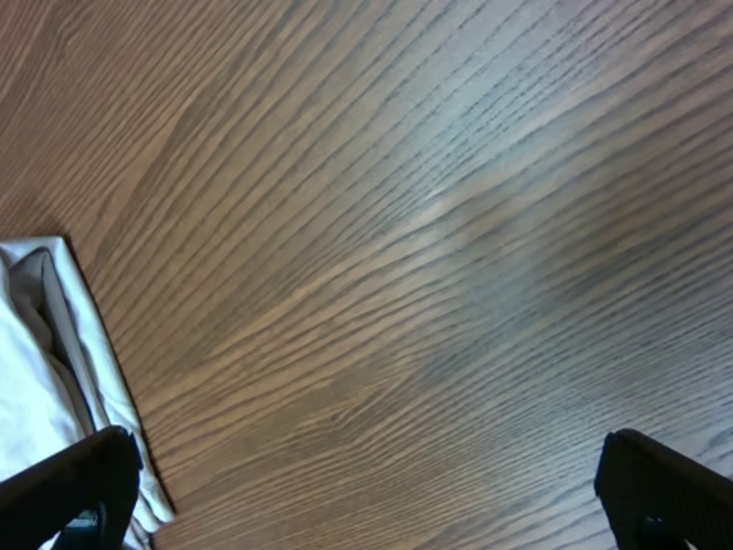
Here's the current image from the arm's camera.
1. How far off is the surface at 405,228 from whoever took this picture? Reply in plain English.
The distance between the lens and the surface at 405,228 is 251 mm.
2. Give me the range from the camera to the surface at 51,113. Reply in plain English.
The image puts the surface at 51,113 at a depth of 313 mm.
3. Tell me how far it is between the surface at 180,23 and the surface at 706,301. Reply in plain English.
The 3D distance between the surface at 180,23 and the surface at 706,301 comes to 293 mm.
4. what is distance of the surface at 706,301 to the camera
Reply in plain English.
The scene depth at the surface at 706,301 is 213 mm.
